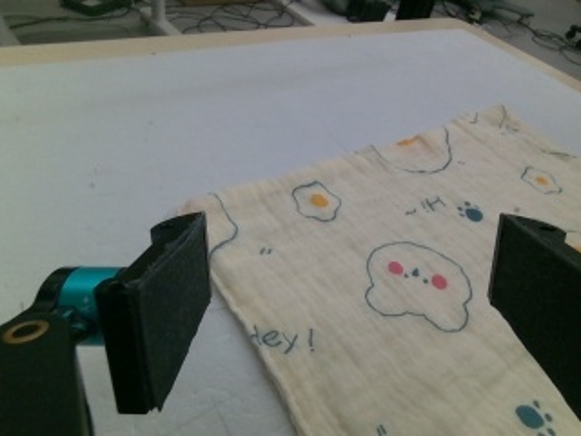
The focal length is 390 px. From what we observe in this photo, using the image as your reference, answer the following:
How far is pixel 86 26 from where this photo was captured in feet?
5.64

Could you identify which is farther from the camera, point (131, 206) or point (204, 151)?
point (204, 151)

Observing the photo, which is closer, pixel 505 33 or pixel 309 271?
pixel 309 271

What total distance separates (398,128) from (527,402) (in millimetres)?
199

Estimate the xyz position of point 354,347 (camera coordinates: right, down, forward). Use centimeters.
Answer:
(2.7, 5.3, 16.0)

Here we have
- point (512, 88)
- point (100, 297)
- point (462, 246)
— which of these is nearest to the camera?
point (100, 297)

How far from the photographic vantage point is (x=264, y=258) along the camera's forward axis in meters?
0.19

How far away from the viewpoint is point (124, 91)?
26.8cm

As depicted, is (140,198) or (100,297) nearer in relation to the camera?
(100,297)

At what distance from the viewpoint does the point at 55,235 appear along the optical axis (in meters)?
0.18

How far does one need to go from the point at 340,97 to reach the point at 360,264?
0.17 m

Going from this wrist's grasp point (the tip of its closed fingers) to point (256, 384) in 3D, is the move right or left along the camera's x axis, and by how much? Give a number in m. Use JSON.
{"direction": "left", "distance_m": 0.029}

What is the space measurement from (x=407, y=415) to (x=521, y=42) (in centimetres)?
316.3

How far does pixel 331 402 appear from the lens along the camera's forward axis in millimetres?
143

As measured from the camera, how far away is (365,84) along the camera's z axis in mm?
335

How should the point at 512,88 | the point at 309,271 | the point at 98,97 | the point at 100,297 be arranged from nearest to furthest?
the point at 100,297, the point at 309,271, the point at 98,97, the point at 512,88

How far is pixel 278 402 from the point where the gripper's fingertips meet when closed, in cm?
7.0

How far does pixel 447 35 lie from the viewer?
1.550 ft

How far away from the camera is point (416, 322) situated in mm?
173

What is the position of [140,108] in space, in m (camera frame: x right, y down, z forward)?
(-0.096, -0.071, 0.257)

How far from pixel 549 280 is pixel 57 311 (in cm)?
9.5

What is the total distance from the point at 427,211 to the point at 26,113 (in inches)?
9.51

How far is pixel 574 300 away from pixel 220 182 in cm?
17.8

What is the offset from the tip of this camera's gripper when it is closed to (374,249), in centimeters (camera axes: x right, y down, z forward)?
(2.7, 1.0, 8.9)

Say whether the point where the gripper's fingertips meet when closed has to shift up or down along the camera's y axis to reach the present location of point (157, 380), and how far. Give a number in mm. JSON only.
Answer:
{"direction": "down", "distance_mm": 22}

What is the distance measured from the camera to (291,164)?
0.786ft

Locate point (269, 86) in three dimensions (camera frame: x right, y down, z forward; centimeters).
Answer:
(-1.6, -10.1, 30.4)
